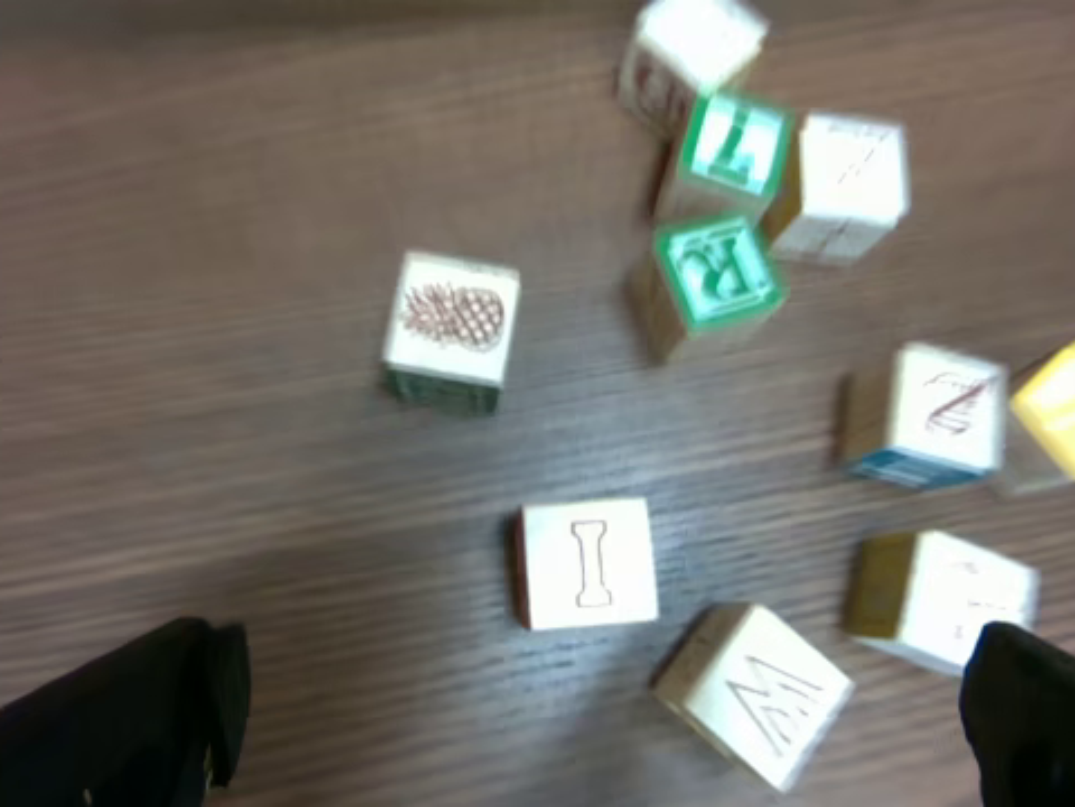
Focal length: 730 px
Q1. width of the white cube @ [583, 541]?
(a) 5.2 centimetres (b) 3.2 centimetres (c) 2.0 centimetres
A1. b

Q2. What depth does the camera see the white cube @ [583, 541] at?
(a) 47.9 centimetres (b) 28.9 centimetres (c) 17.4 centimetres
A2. c

